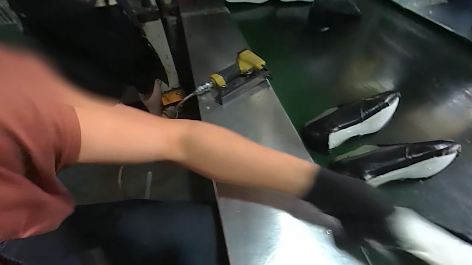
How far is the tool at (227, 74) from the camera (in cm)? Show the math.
Edge pixels: (194, 92), (263, 59)
Real span parallel to the image plane ≈ 23.0 cm
Span in the image = √((263 - 194)² + (92 - 59)²) = 76 px
Focal length ≈ 200 px
Distance = focal length · real span / span in the image = 200 · 23.0 / 76 = 60.5 cm
